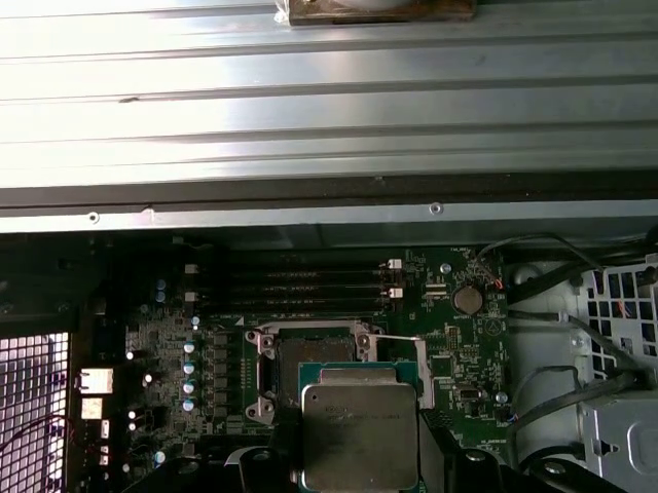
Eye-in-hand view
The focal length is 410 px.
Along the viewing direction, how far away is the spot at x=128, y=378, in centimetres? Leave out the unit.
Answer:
29.6
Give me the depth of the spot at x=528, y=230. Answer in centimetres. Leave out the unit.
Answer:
25.3
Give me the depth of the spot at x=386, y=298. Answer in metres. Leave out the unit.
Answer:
0.297
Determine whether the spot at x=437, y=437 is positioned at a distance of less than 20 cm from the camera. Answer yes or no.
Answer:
Yes
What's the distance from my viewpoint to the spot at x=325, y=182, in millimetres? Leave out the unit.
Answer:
162
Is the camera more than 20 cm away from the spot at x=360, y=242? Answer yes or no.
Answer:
Yes
